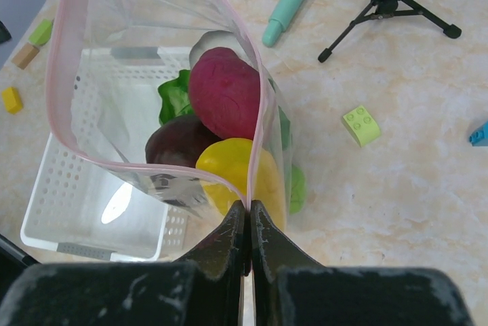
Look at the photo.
I'd like to know the width of the green block located at (361, 125).
A. 17 mm
B. 8 mm
C. 36 mm
D. 76 mm
=> C
Between the food located at (224, 78) and the green block located at (361, 125), how far is it?
A. 438 mm
B. 173 mm
C. 109 mm
D. 275 mm
=> D
real length of the green block located at (361, 125)?
A. 34 mm
B. 51 mm
=> B
Depth reading at the green block located at (361, 125)?
A. 193 mm
B. 828 mm
C. 400 mm
D. 1717 mm
=> C
